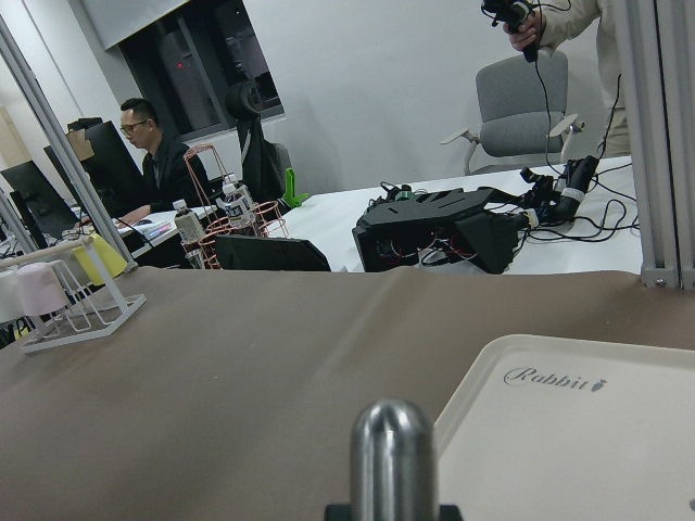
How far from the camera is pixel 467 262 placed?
953 mm

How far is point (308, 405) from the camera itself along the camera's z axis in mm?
547

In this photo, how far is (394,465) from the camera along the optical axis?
0.121 meters

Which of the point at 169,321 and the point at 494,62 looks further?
the point at 494,62

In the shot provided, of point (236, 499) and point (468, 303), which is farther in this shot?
point (468, 303)

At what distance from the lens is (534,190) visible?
100.3 cm

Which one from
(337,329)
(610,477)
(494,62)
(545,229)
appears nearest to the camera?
(610,477)

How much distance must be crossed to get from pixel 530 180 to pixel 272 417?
0.715 m

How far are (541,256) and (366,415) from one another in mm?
821

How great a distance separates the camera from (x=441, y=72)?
8.845 ft

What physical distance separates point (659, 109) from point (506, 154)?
2198 mm

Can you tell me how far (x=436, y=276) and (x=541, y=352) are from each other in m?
0.241

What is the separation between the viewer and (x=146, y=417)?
63.8cm

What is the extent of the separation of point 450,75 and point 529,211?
1.935 metres

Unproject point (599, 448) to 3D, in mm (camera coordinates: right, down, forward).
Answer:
(190, 144, 379)

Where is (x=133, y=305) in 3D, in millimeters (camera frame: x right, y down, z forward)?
(-433, 94, 1008)

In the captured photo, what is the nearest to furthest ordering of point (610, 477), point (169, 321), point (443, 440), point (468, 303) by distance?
point (610, 477) < point (443, 440) < point (468, 303) < point (169, 321)

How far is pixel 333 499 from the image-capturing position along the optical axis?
1.380 feet

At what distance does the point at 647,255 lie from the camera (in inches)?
20.23

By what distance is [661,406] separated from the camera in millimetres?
394

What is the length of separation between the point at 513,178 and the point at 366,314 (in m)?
0.783

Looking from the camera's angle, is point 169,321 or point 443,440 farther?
point 169,321

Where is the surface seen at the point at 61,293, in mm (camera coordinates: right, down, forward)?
(-547, 66, 955)
